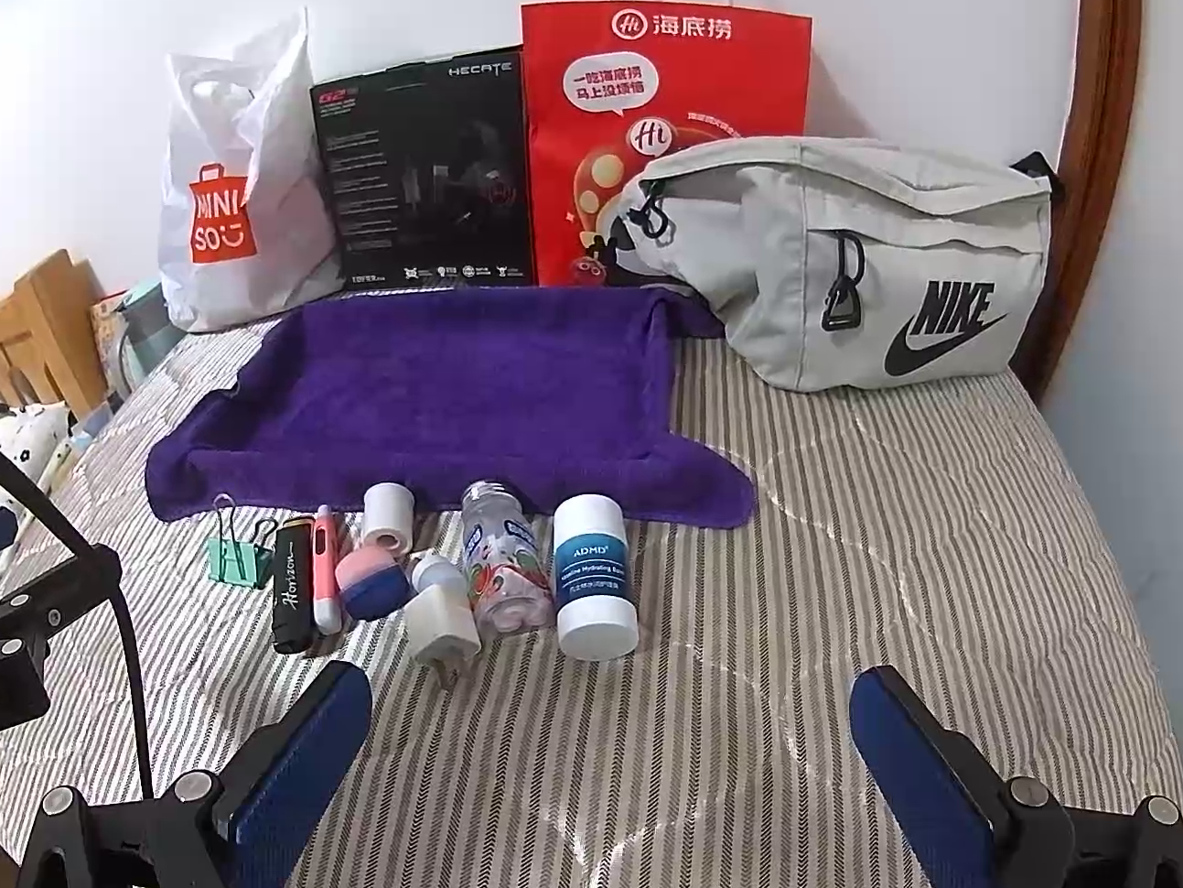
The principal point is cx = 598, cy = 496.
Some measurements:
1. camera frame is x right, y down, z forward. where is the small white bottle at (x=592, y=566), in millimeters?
(-9, 28, 248)
